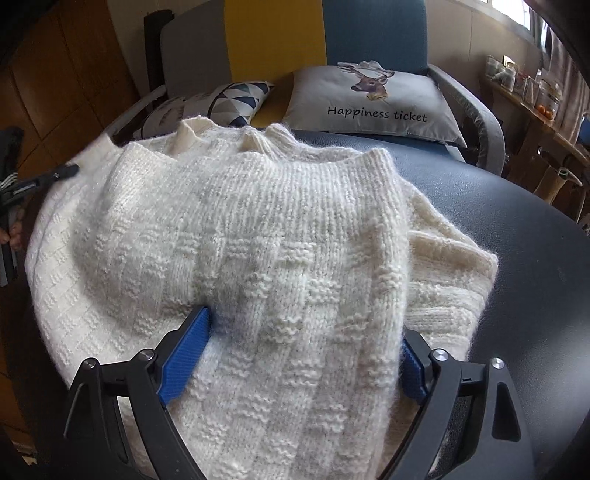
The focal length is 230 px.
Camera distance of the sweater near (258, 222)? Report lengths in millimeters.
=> Close to 112mm.
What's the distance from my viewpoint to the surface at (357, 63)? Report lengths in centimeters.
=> 56.7cm or so.
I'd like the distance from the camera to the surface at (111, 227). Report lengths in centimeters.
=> I'd estimate 11.6cm.
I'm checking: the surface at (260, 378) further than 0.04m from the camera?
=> yep
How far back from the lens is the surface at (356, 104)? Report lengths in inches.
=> Maybe 19.6in.
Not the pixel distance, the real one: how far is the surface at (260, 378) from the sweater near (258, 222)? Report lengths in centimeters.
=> Around 7.4cm, point to point.
